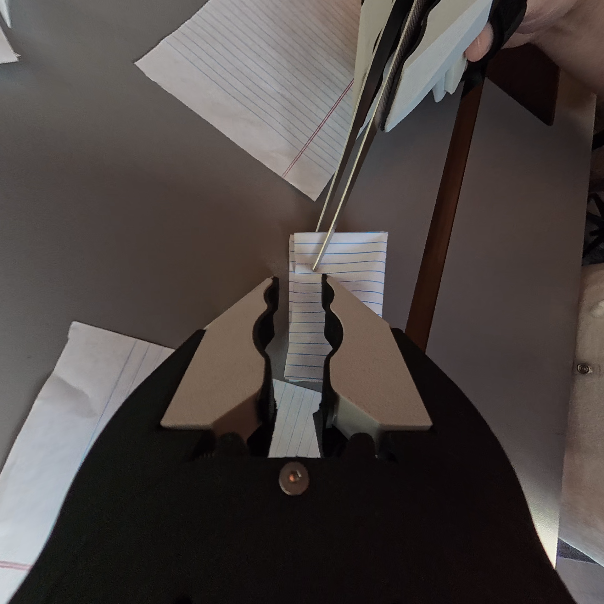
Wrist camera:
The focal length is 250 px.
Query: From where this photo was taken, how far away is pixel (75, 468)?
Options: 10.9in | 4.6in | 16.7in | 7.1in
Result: 4.6in
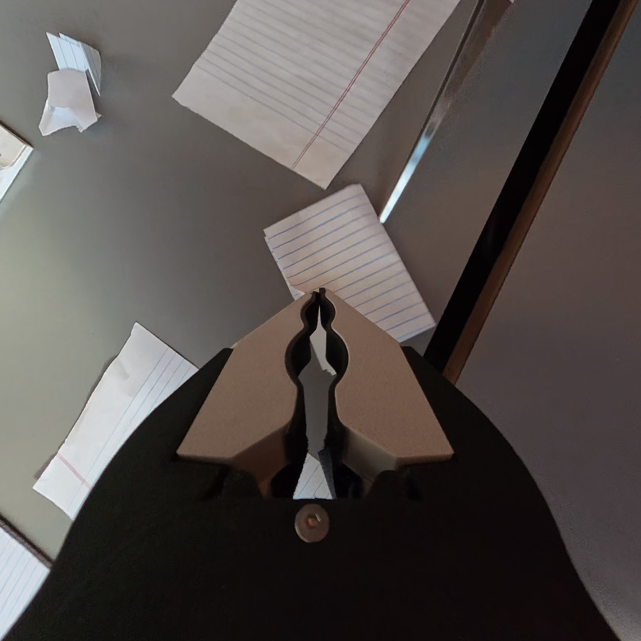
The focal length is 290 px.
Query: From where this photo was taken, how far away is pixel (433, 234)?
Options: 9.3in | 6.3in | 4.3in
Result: 6.3in
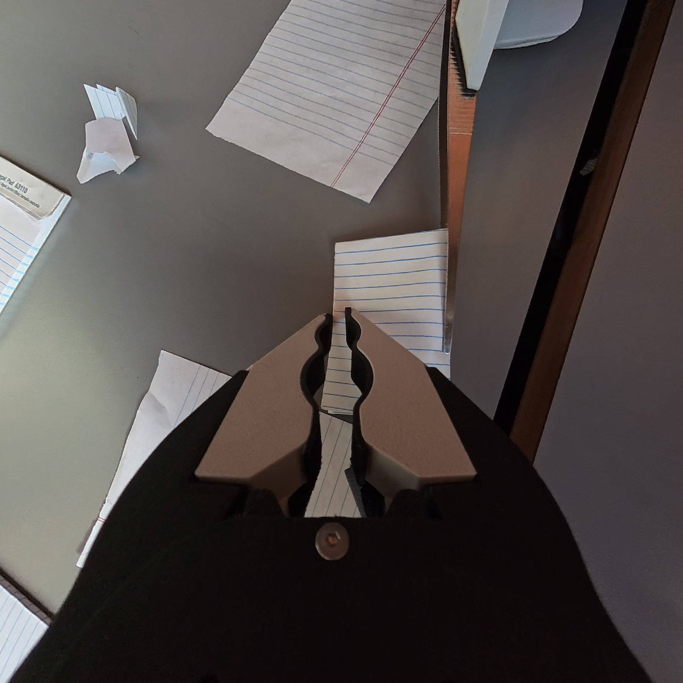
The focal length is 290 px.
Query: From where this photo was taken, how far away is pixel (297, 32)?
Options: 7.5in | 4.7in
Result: 7.5in
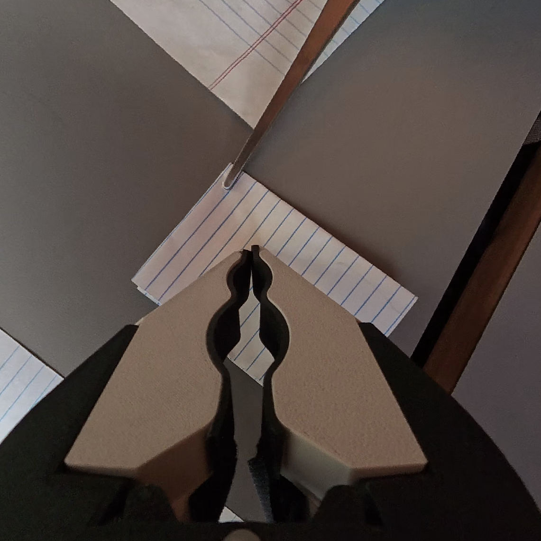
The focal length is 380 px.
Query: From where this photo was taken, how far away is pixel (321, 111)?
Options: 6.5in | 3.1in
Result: 6.5in
